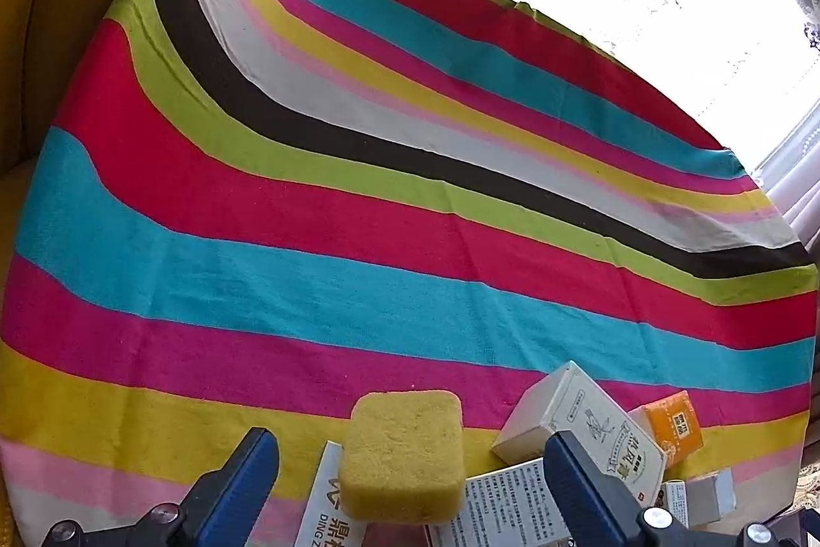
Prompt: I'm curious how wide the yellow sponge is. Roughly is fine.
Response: 0.05 meters

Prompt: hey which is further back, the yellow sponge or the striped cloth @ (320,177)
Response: The striped cloth

